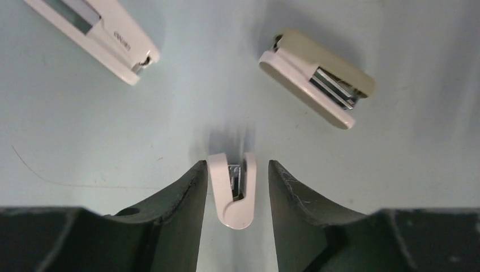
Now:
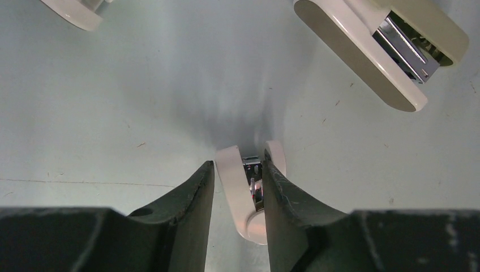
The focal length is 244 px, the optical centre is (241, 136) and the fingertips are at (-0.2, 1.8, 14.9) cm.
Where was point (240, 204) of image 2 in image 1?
[222, 197]
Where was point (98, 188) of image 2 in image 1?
[129, 191]
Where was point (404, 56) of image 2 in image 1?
[333, 92]
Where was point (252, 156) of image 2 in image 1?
[234, 162]
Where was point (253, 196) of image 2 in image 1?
[232, 191]
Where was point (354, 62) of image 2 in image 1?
[302, 97]
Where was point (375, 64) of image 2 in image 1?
[313, 99]
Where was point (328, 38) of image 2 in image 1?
[283, 84]
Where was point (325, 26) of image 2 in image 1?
[278, 76]
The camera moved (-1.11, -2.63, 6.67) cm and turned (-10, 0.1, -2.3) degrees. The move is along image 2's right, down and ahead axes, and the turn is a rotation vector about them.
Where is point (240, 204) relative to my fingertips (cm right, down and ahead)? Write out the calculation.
In image 1: (222, 197)
Lens distortion: small
With the camera's turn undone = (222, 197) rotated by (10, -0.1, 2.3) degrees = (221, 152)
Parallax in y = 152 - 204 = -52 px
Pixels from centre = 152 - 136 = 16 px
Depth = (focal length × move down - pixels from centre × move ahead) / parallax = (244 × (-2.63) - 16 × 6.67) / (-52) = (-641.72 - 106.72) / (-52) = -748.44 / (-52) = 14.4 cm
Right of the camera = (x - centre x) × depth / focal length = (240 - 241) × 14.4 / 244 = -0.1 cm
Down from the camera = (y - centre y) × depth / focal length = (204 - 136) × 14.4 / 244 = 4.0 cm
Offset = (right, down, depth) - fingertips = (-0.1, 4.0, 14.4) - (-0.2, 1.8, 14.9) = (0.1, 2.2, -0.5) cm
Would the fingertips close on that exact spot? maybe
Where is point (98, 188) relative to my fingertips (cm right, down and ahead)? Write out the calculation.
In image 1: (129, 191)
Lens distortion: small
With the camera's turn undone = (129, 191) rotated by (10, -0.1, 2.3) degrees = (130, 143)
Parallax in y = 143 - 188 = -45 px
Pixels from centre = 143 - 136 = 7 px
Depth = (focal length × move down - pixels from centre × move ahead) / parallax = (244 × (-2.63) - 7 × 6.67) / (-45) = (-641.72 - 46.69) / (-45) = -688.41 / (-45) = 15.3 cm
Right of the camera = (x - centre x) × depth / focal length = (98 - 241) × 15.3 / 244 = -9.0 cm
Down from the camera = (y - centre y) × depth / focal length = (188 - 136) × 15.3 / 244 = 3.3 cm
Offset = (right, down, depth) - fingertips = (-9.0, 3.3, 15.3) - (-0.2, 1.8, 14.9) = (-8.8, 1.5, 0.4) cm
Would the fingertips close on that exact spot? no
